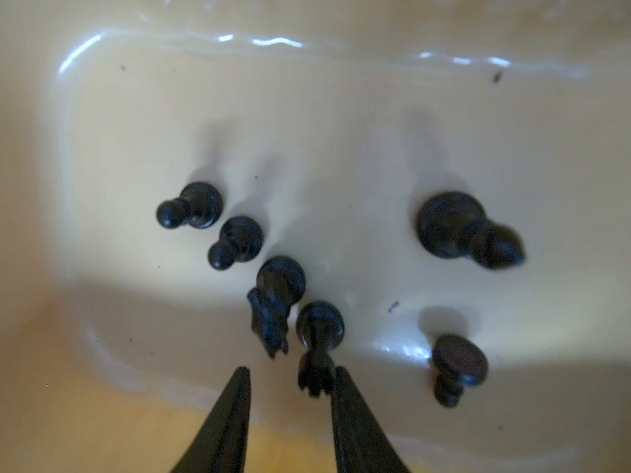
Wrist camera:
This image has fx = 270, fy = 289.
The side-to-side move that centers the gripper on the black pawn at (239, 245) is 1.6 cm left.
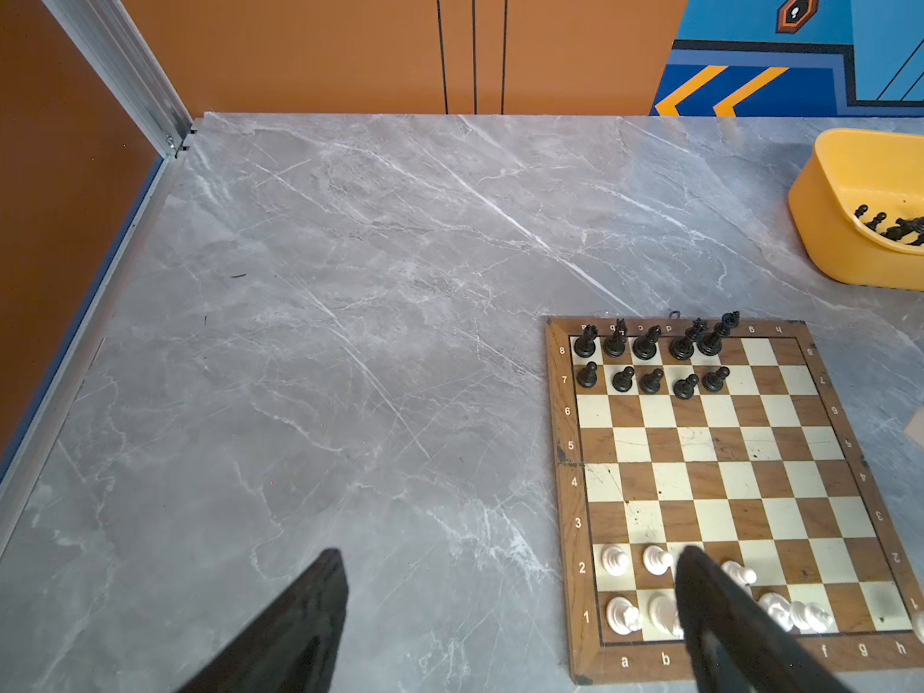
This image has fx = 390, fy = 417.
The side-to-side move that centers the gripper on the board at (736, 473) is 16.9 cm right.
